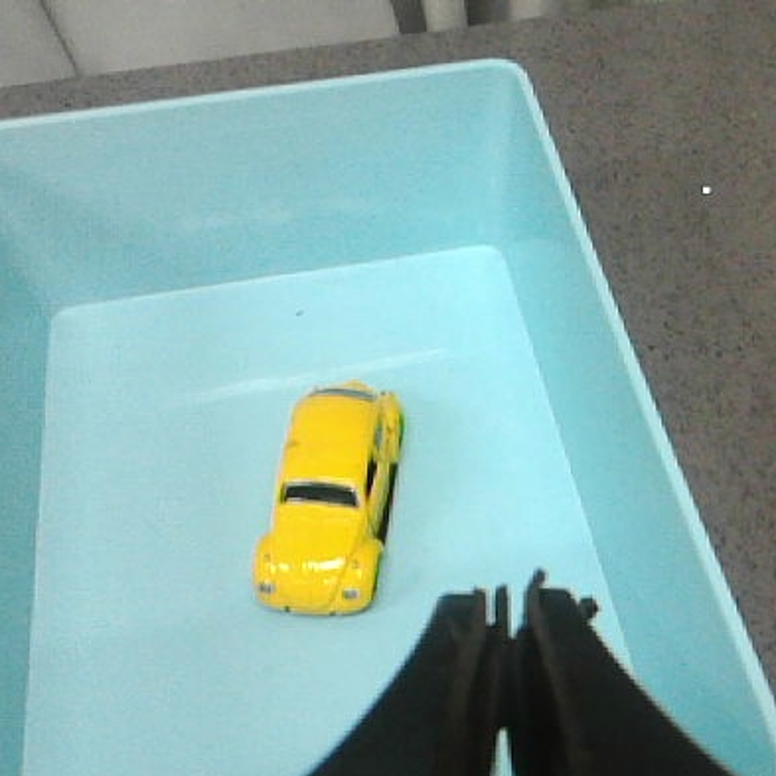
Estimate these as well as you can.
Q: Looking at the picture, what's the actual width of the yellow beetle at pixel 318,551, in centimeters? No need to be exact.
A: 5 cm, roughly.
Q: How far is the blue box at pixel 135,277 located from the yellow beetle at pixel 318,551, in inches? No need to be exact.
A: I get 7 in.
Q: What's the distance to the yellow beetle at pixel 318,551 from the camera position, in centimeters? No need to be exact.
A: The depth is 36 cm.
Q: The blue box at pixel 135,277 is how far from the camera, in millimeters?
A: Roughly 456 mm from the viewpoint.
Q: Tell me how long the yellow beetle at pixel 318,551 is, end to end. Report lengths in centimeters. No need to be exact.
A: Approximately 9 cm.
